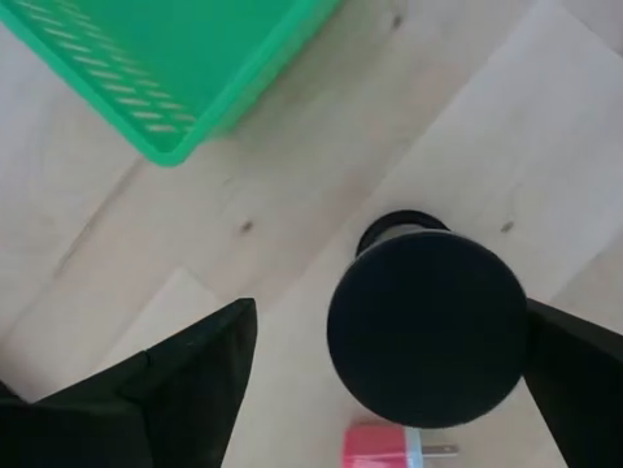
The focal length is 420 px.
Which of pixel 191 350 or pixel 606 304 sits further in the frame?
pixel 606 304

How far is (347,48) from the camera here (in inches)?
7.15

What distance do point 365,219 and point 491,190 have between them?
5.7cm

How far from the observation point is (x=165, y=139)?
0.151 metres

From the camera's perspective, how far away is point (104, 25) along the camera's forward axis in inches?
7.71

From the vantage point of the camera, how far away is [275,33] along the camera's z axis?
5.15 inches

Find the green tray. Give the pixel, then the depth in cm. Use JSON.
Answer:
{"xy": [157, 65], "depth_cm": 19.4}

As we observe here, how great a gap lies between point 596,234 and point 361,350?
14.2 cm

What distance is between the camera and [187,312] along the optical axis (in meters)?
0.208

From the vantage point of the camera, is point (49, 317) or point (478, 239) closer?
point (478, 239)

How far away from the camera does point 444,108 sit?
0.178 m

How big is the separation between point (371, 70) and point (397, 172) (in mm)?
45

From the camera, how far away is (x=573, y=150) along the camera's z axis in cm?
17.1

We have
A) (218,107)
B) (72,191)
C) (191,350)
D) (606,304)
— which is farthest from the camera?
(72,191)

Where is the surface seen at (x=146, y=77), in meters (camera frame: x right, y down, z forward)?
(-0.072, -0.069, 0.190)

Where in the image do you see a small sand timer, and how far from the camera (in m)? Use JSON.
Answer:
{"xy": [427, 324], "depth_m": 0.089}

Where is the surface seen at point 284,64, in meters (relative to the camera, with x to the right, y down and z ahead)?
(-0.011, -0.073, 0.182)

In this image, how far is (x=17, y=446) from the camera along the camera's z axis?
41mm
